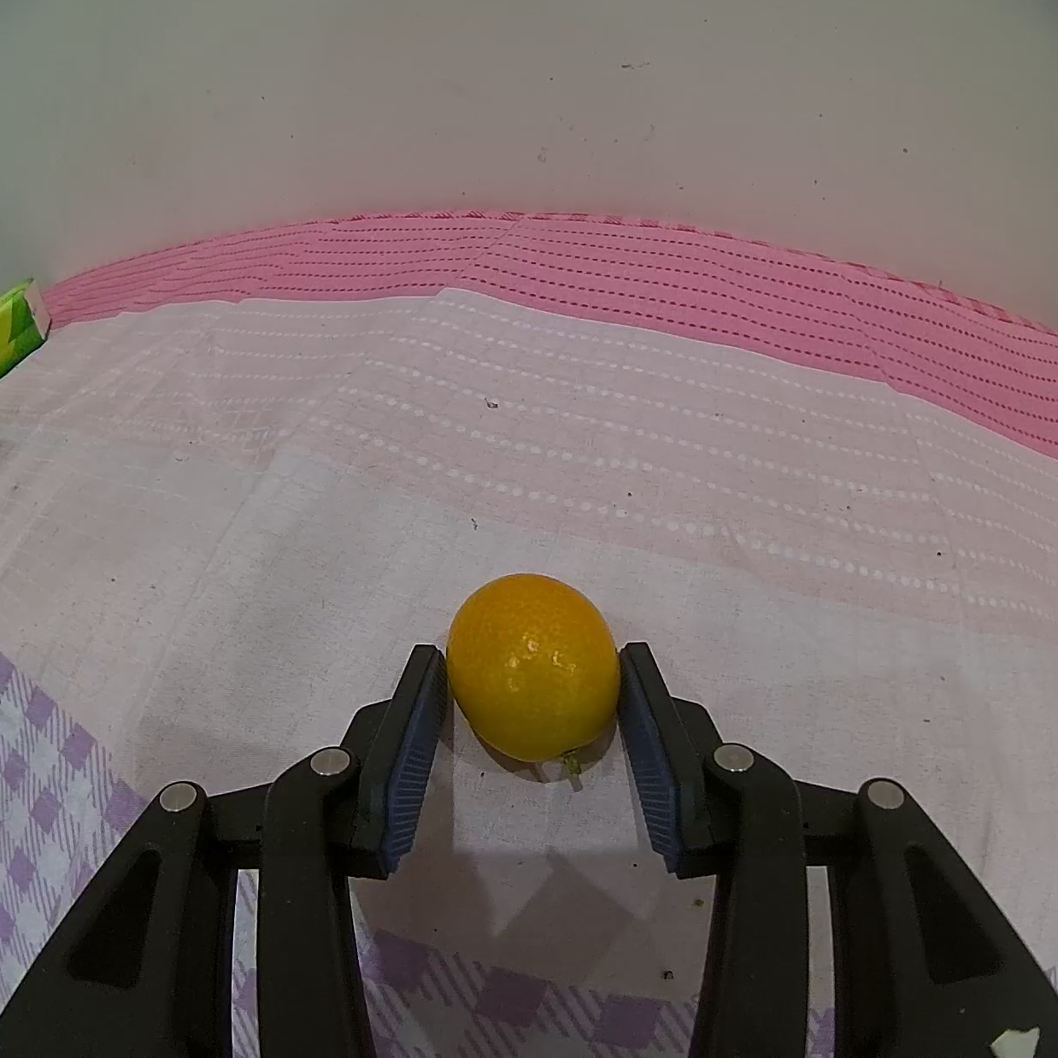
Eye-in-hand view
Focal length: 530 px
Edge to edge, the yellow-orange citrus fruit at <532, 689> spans 3.5cm.
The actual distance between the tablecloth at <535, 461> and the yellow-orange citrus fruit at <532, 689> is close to 9.4cm.
